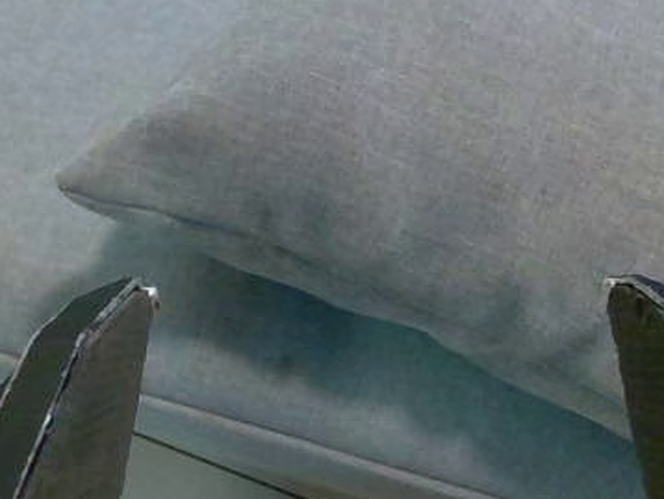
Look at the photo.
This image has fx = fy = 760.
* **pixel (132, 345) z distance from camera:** 10.2 centimeters
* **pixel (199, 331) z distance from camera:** 36.7 centimeters
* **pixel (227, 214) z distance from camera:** 28.1 centimeters
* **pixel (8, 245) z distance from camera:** 37.6 centimeters
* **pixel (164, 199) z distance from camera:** 28.1 centimeters
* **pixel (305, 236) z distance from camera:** 28.2 centimeters
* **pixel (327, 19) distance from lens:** 30.1 centimeters
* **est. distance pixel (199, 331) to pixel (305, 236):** 11.1 centimeters
